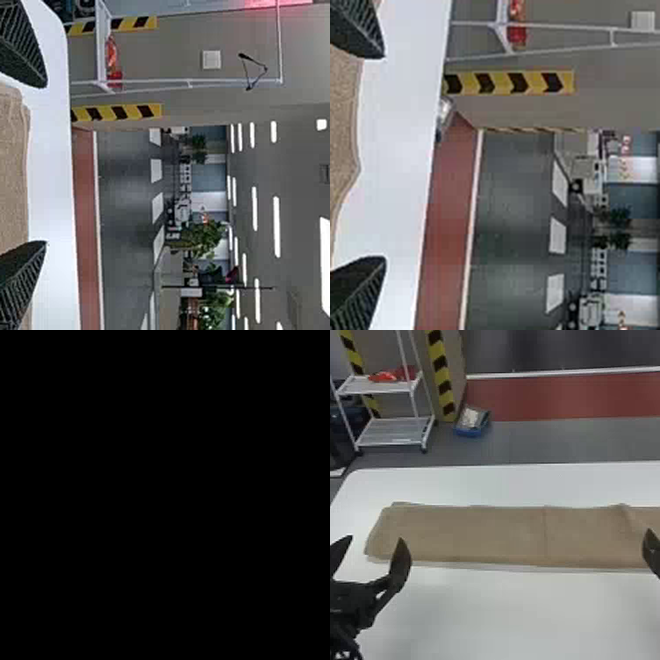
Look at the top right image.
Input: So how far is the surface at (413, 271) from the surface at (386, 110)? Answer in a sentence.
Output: Measured point to point, the surface at (413, 271) and the surface at (386, 110) are 20 centimetres apart.
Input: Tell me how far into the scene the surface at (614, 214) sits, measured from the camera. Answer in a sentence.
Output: Looking through the camera, the surface at (614, 214) is about 1378 centimetres away.
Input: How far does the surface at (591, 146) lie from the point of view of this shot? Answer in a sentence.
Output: The surface at (591, 146) lies at roughly 836 centimetres from the camera.
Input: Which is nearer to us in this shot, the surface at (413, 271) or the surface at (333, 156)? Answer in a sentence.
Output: Of the two, the surface at (413, 271) and the surface at (333, 156), the one nearest the camera is the surface at (333, 156).
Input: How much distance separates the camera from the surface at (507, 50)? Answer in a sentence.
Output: The estimated depth of the surface at (507, 50) from the camera is 221 centimetres.
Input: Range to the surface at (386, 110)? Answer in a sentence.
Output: The camera depth at the surface at (386, 110) is 45 centimetres.
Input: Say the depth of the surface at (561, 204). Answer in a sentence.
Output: The distance between the camera and the surface at (561, 204) comes out to 794 centimetres.
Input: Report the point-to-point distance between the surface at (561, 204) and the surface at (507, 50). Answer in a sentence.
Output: The estimated distance from the surface at (507, 50) to the surface at (561, 204) is 602 centimetres.
